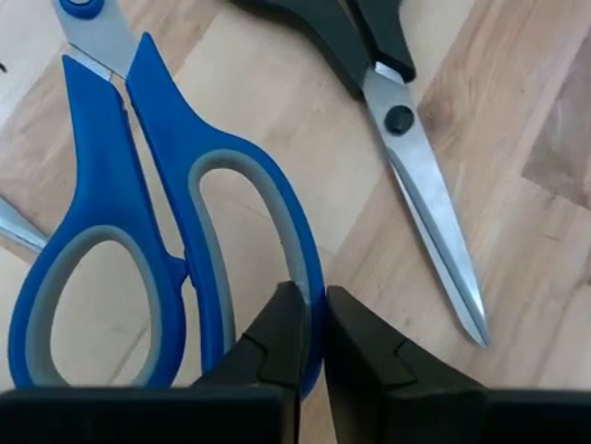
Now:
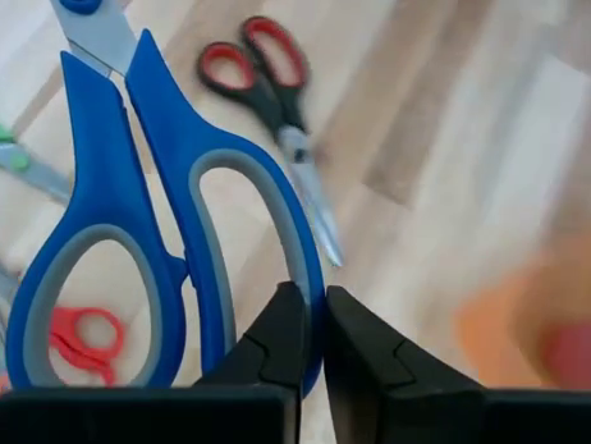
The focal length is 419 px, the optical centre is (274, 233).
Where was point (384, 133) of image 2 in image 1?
[558, 74]
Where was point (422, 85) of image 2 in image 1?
out of view
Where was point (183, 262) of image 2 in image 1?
on the gripper
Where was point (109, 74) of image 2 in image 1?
moved
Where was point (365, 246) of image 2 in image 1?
[529, 297]
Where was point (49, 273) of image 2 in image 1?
on the gripper
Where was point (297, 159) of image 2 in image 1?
[388, 124]
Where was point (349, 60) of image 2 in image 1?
out of view
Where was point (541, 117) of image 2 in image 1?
out of view
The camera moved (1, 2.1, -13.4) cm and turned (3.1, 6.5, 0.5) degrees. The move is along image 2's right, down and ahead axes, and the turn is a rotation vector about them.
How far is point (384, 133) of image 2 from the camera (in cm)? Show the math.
In image 1: (558, 74)
Lens distortion: small
Without the rotation = (558, 74) rotated by (-3.1, -6.5, -0.5) degrees = (488, 107)
Parallax in x = 488 - 384 = 104 px
Pixels from centre = 488 - 274 = 214 px
Depth = (focal length * move right - pixels from centre * move ahead) / parallax = (419 * 1 - 214 * (-13.4)) / 104 = (419 - (-2867.6)) / 104 = 3286.6 / 104 = 31.6 cm
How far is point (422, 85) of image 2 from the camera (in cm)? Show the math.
In image 1: out of view, so can't triangulate
Estimated depth ~ 32.6 cm
